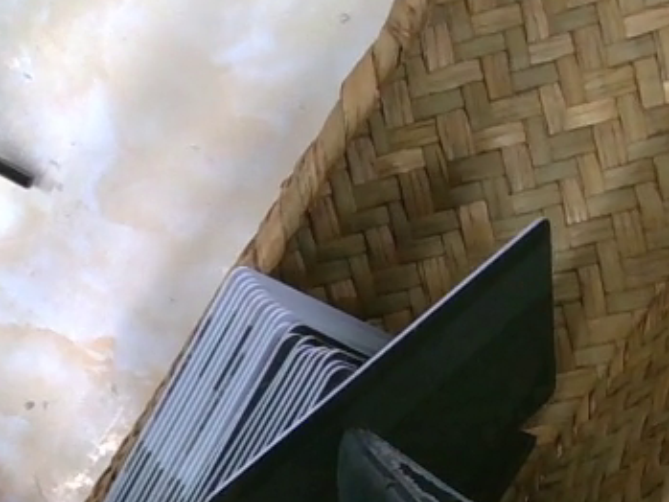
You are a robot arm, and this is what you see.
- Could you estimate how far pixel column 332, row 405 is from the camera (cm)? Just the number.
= 13.5
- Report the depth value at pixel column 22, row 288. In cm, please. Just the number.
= 20.4
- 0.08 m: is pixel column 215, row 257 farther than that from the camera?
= Yes
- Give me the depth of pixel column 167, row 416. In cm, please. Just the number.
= 13.9
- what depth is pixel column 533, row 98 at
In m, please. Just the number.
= 0.206
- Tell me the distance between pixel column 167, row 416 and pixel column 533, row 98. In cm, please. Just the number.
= 11.7
